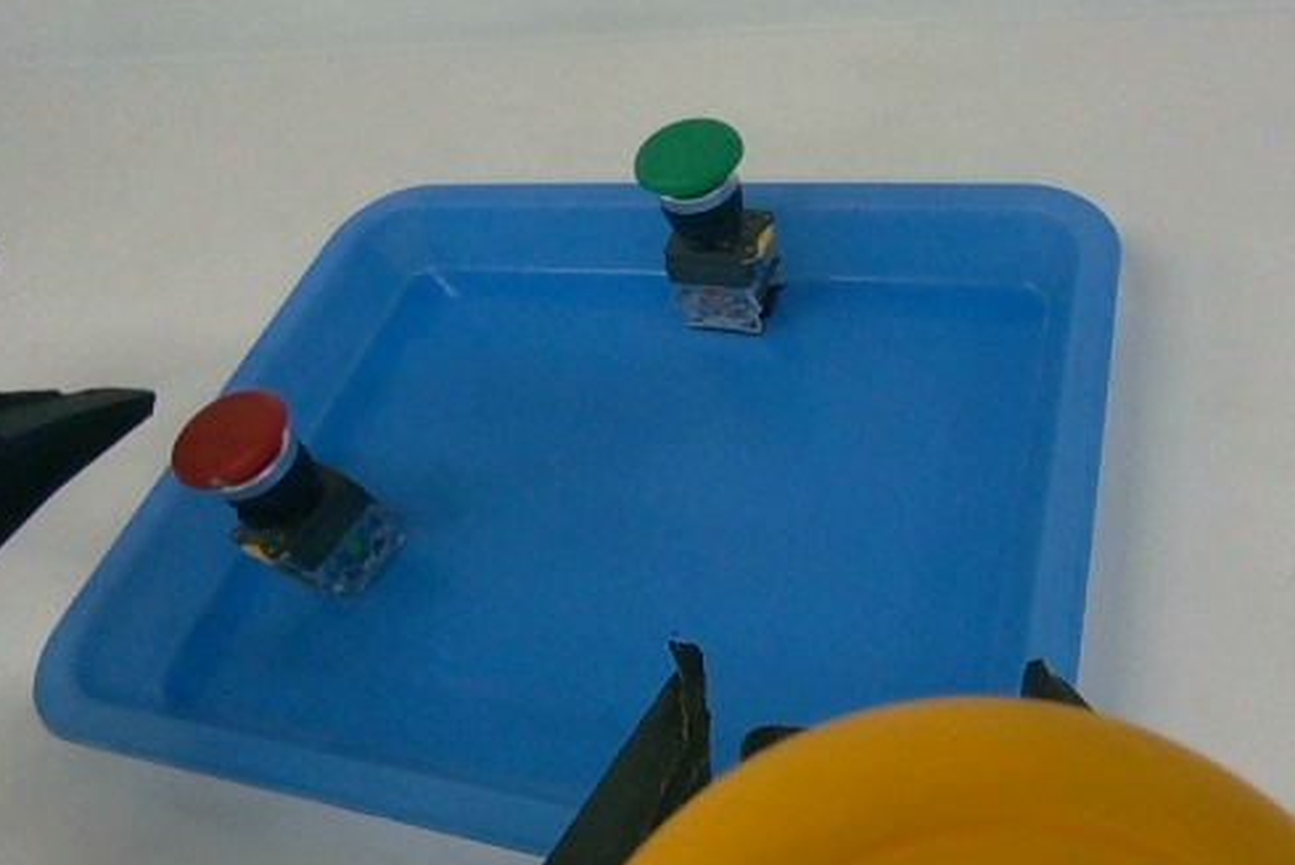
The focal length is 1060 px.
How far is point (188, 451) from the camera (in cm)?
32.3
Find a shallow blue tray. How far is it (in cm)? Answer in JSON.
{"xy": [841, 498], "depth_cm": 34.9}
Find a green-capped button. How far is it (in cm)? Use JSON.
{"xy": [688, 154], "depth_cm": 35.6}
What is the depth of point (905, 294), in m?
0.398
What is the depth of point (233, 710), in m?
0.351
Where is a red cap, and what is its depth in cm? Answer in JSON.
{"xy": [231, 443], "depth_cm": 32.2}
